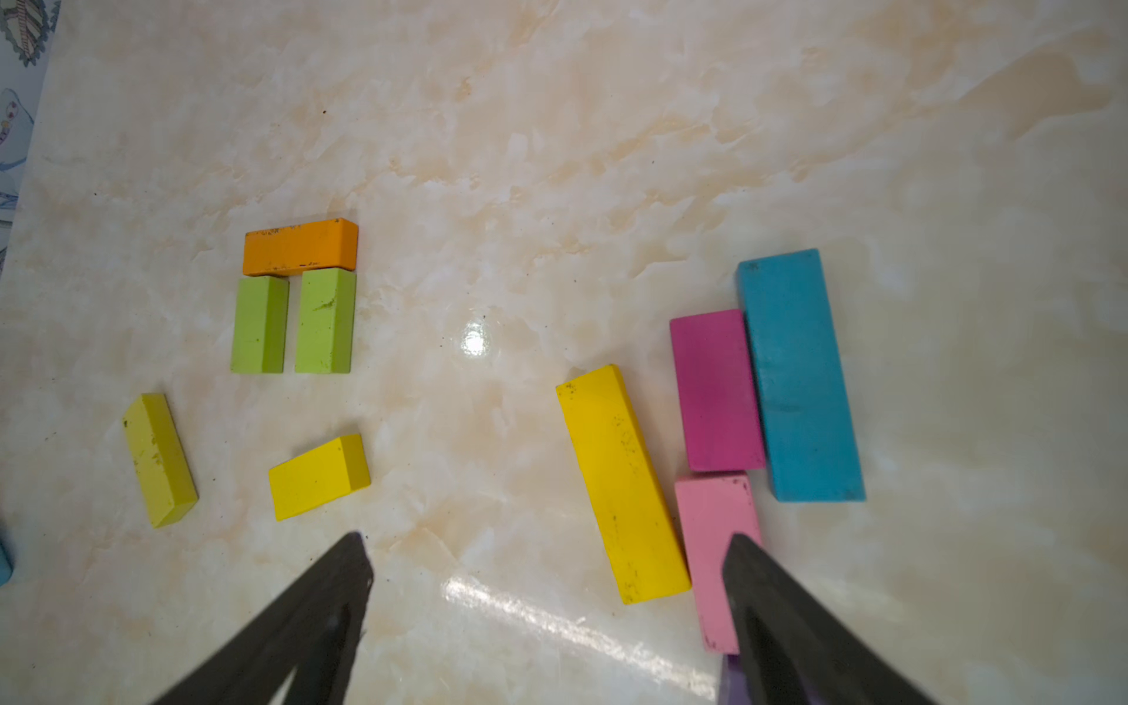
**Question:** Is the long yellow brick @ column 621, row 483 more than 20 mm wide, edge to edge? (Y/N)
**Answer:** Y.

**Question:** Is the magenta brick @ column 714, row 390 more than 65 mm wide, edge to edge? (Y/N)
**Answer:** N.

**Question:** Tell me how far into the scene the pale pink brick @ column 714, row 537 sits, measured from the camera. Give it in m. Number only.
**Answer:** 0.157

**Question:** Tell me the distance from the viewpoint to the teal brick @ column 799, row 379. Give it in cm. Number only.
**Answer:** 15.4

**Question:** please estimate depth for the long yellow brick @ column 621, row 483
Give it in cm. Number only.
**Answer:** 17.2

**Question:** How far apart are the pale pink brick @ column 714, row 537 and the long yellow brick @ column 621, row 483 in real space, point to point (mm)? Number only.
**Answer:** 40

